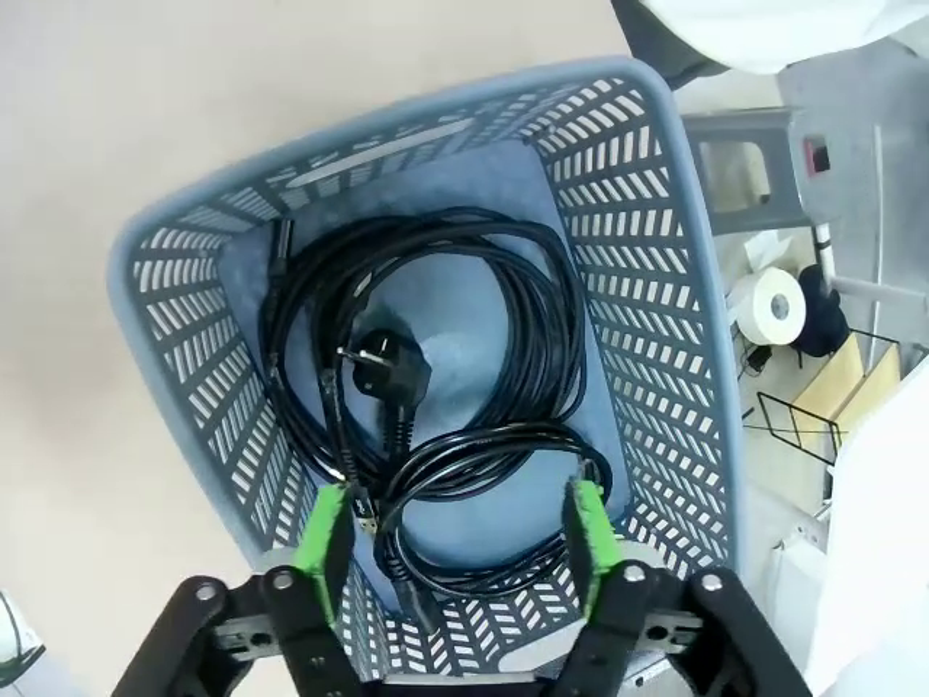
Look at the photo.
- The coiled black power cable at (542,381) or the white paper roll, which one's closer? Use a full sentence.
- Checking the white paper roll against the coiled black power cable at (542,381), the one with less depth is the coiled black power cable.
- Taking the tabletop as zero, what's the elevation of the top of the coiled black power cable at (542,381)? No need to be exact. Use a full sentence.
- The top of the coiled black power cable at (542,381) is 4cm above the tabletop.
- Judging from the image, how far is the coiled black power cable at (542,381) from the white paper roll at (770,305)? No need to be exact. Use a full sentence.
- The coiled black power cable at (542,381) and the white paper roll at (770,305) are 135cm apart.
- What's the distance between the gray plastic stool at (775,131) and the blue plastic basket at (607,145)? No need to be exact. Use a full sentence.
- The Euclidean distance from the gray plastic stool at (775,131) to the blue plastic basket at (607,145) measures 96cm.
